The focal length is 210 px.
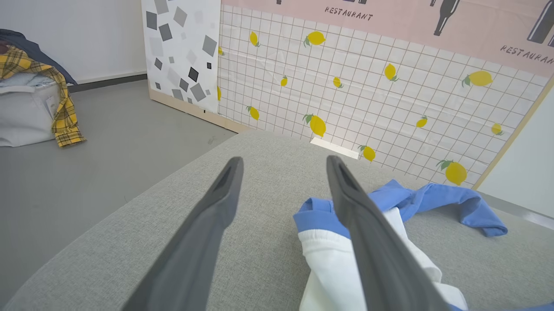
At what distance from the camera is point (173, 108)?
1368 millimetres

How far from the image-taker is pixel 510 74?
2.097 ft

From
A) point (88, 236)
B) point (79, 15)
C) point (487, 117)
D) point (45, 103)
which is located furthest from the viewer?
point (79, 15)

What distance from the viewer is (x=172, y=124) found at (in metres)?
1.210

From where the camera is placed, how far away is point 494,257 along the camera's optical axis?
27.2 centimetres

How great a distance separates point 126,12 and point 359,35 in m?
1.586

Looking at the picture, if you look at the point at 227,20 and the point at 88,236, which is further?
the point at 227,20

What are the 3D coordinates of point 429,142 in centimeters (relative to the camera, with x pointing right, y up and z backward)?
(60.5, 1.6, -81.7)

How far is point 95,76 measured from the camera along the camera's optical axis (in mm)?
1427

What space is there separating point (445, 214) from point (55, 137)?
1444mm

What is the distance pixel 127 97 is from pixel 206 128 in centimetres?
69.5

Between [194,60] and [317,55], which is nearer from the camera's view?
[317,55]

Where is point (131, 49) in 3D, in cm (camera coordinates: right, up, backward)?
(-109.6, 73.2, -155.7)

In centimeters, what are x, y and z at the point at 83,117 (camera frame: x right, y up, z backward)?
(-107.9, 16.2, -113.5)

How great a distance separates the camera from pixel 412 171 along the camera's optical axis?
887 mm

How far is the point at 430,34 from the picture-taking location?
2.255ft

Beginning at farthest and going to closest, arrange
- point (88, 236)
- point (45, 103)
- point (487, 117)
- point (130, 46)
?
point (130, 46) → point (45, 103) → point (487, 117) → point (88, 236)

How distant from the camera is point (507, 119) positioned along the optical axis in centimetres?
68.5

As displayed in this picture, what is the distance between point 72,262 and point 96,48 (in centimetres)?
170.5

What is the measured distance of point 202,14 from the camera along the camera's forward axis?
3.236ft

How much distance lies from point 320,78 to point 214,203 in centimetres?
89.3

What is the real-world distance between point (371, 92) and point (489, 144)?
1.518ft

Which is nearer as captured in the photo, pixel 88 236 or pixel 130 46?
pixel 88 236
